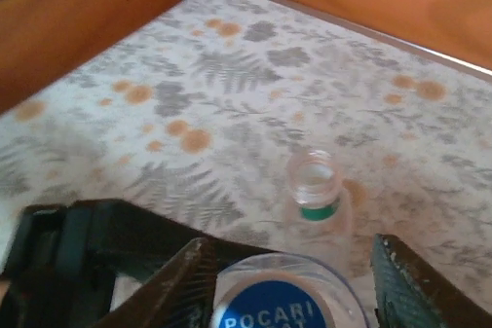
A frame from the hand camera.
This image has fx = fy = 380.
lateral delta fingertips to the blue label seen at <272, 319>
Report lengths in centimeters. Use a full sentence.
The left/right gap between the gripper fingers and the blue label seen at <272, 319> measures 0.5 cm left.

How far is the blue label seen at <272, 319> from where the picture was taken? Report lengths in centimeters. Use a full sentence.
Relative to the camera, the blue label seen at <272, 319> sits at a depth of 8.5 cm.

